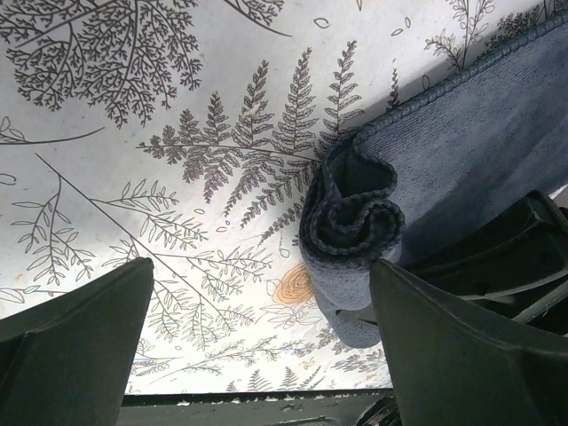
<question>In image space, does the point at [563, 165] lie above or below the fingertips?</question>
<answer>Above.</answer>
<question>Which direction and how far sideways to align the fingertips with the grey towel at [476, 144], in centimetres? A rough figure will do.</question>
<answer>right 11</answer>
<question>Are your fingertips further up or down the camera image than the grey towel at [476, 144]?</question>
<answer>Down.</answer>
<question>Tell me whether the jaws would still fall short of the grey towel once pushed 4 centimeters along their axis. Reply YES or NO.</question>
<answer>YES.</answer>
